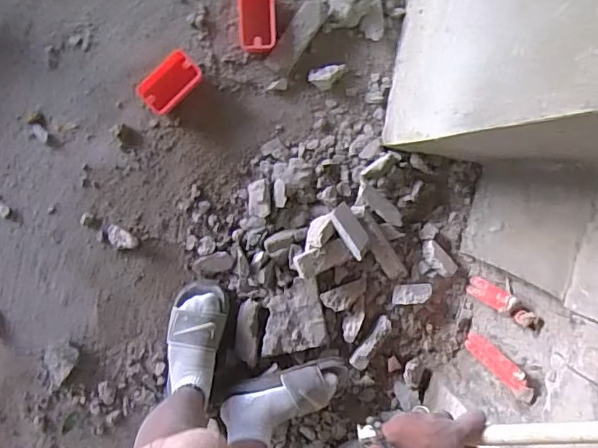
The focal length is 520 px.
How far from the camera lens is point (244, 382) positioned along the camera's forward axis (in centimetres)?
101.0

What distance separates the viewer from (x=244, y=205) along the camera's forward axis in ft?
3.240

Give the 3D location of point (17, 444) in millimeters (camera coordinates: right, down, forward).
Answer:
(-562, 440, 993)

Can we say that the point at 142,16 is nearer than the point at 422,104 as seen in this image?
No

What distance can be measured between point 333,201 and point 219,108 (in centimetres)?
27.1

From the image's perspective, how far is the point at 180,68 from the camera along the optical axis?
36.33 inches

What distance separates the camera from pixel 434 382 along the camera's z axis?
100.6cm

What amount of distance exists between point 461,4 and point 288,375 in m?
0.680

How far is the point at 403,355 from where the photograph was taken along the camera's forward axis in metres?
1.038

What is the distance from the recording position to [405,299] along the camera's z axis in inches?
39.56

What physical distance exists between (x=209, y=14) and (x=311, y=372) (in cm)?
68.4

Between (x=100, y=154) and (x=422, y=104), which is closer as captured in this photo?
(x=422, y=104)

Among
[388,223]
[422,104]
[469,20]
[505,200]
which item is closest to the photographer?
[469,20]

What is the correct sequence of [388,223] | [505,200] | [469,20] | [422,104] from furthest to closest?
[388,223] → [505,200] → [422,104] → [469,20]

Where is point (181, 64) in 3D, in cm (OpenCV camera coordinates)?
(-20.5, -27.4, 92.2)

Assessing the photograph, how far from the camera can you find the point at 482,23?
630mm

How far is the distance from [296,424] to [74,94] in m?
0.762

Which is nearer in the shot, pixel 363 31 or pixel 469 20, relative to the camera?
pixel 469 20

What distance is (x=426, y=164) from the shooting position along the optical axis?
0.979m

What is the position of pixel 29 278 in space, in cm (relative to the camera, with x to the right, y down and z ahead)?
(-51.8, 10.7, 98.0)

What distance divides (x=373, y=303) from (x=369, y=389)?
18.0 cm

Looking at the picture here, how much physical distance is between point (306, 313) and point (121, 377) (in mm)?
389

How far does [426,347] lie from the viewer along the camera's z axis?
1043 mm
